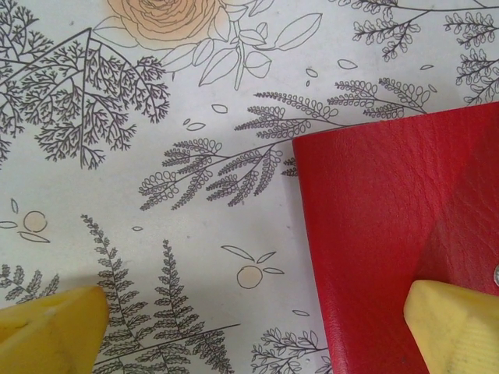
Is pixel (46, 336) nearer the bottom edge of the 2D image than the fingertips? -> Yes.
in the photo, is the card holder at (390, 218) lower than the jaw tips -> No.
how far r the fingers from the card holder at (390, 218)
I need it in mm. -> 47 millimetres.
